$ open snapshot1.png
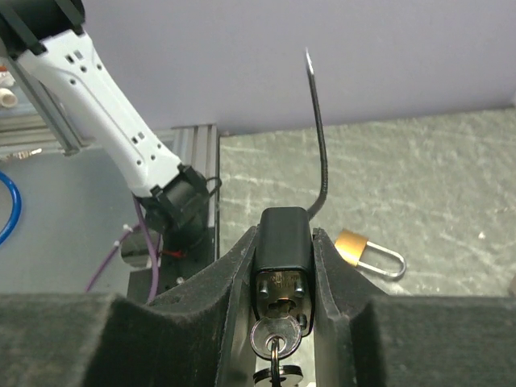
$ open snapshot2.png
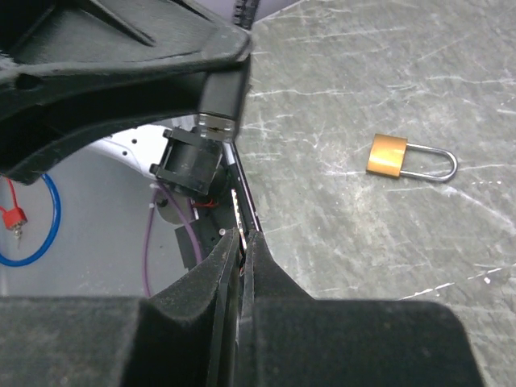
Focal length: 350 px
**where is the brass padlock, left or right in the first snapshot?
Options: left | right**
right

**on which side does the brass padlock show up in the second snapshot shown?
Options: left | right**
right

